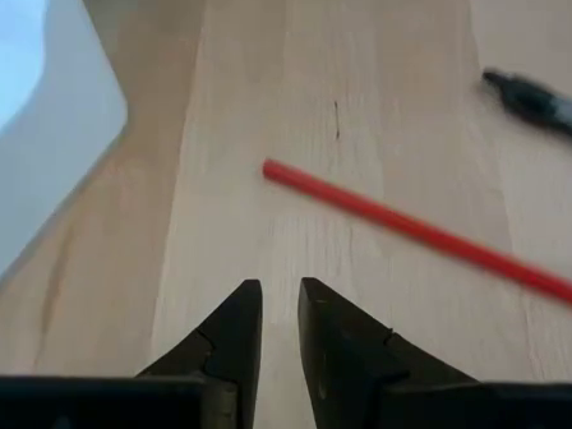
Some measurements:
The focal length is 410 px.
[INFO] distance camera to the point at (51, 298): 6.7 in
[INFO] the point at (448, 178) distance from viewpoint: 7.2 in
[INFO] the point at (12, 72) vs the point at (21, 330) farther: the point at (12, 72)
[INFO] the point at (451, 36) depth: 8.4 in
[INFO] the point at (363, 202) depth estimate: 7.0 in
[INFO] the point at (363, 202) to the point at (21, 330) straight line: 6.1 in
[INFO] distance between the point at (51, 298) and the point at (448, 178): 7.0 in
